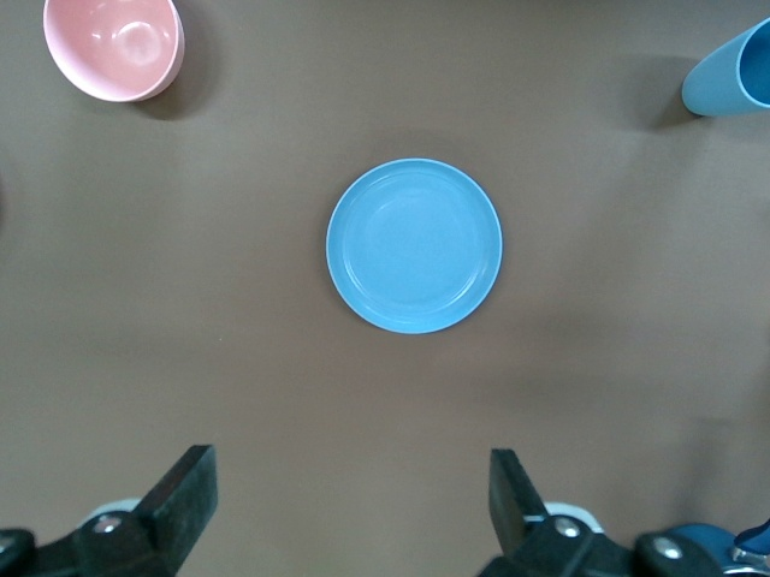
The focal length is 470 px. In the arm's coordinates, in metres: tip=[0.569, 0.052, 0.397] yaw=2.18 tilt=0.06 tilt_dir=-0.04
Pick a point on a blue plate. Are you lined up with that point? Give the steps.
Blue plate: pixel (415, 247)
Where the gripper would land: (387, 286)
Error right in the picture ≈ 0.034 m
Error up in the picture ≈ 0.047 m
Picture right, in the arm's axes = (cos(yaw), sin(yaw)) = (cos(2.18), sin(2.18)) = (-0.572, 0.820)
Picture up, in the arm's axes = (-sin(yaw), cos(yaw)) = (-0.820, -0.572)
Move = error right × picture right + error up × picture up = 0.034 × (-0.572, 0.820) + 0.047 × (-0.820, -0.572) = (-0.058, 0.001) m
New position = tip + move = (0.569, 0.052) + (-0.058, 0.001) = (0.511, 0.053) m
Distance to move = √((-0.058)² + 0.001²) = 0.058 m
Lined up (within 0.02 m)? 0.058 ≥ 0.02, so no
